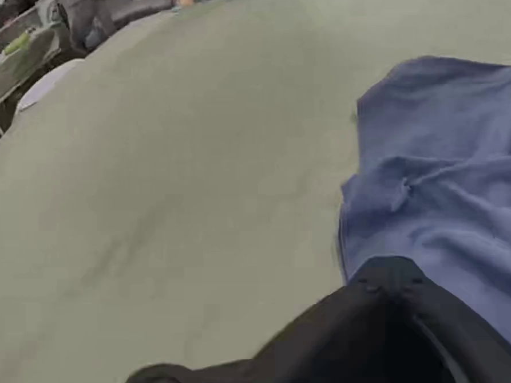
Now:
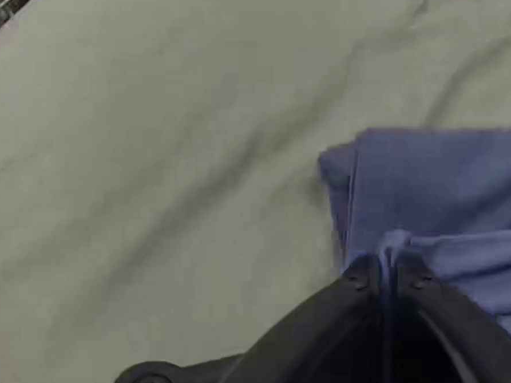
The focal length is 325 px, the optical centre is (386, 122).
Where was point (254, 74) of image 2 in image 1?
[240, 288]
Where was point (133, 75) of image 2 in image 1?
[122, 274]
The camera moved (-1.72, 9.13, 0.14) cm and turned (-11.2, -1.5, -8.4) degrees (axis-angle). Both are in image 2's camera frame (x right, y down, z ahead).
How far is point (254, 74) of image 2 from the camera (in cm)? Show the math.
Same point in image 1: (240, 288)
Lens distortion: too large to triangulate
Estimated depth ≈ 20.8 cm
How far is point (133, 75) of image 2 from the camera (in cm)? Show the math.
Same point in image 1: (122, 274)
Lens distortion: too large to triangulate
Estimated depth ≈ 21.2 cm
